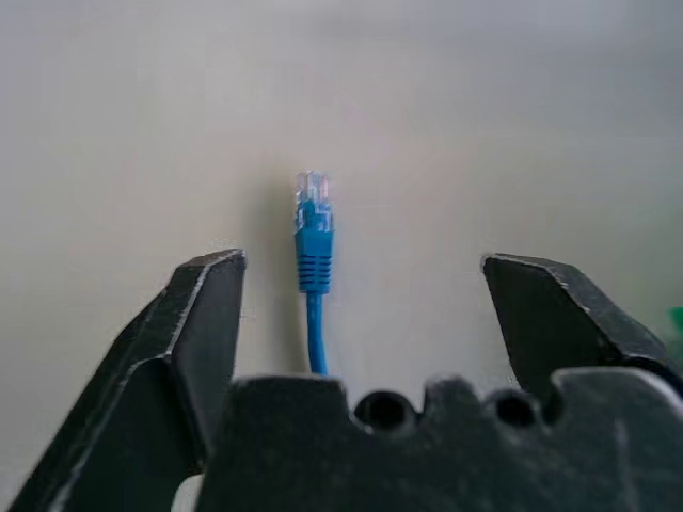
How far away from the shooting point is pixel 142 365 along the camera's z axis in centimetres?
5.8

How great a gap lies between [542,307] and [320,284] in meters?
0.082

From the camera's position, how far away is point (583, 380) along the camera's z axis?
0.180 feet

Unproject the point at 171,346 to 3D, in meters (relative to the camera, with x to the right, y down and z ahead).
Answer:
(-0.024, 0.013, 0.061)

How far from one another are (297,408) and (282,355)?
97 millimetres

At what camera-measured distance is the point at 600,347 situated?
63mm

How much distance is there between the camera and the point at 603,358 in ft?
0.204

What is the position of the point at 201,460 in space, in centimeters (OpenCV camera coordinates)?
(-2.2, 3.3, 6.8)

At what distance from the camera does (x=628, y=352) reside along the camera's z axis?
0.193 feet

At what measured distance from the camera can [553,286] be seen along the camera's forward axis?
74 mm

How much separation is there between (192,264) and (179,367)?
26 mm

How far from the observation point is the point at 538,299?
3.15 inches

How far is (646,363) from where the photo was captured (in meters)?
0.058

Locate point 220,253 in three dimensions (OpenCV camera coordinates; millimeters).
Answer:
(-25, -1, 89)

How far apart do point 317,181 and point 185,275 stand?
3.64 inches

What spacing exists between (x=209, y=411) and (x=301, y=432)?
0.024 m

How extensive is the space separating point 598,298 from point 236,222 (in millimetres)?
128

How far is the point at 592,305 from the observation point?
67 millimetres
